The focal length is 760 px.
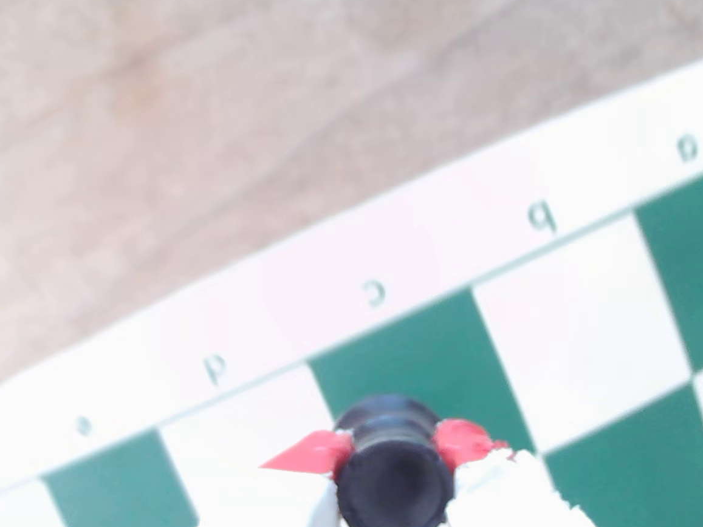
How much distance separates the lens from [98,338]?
0.161 metres

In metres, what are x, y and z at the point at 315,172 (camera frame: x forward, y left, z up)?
(0.156, 0.007, 0.019)

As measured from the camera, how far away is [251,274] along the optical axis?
157 millimetres

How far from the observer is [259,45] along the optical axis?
15.9 cm

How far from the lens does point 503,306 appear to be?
150 mm

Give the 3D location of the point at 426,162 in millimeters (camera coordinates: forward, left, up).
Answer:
(153, -15, 21)

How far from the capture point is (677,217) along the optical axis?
14.5 cm

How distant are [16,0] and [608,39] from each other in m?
0.149

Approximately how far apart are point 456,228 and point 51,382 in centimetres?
9.9

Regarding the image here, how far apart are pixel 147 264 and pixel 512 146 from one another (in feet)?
0.269

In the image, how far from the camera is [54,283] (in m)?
0.164

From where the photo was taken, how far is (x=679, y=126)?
0.480ft

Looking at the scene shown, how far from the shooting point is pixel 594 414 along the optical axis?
0.478ft

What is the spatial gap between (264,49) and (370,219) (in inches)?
1.79

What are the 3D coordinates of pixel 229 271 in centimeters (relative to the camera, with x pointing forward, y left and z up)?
(15.7, 2.6, -0.2)

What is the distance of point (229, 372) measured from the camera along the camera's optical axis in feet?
0.513

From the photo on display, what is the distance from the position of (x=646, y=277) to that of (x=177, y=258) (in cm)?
10.0

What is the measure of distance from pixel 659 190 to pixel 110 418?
13.0 cm
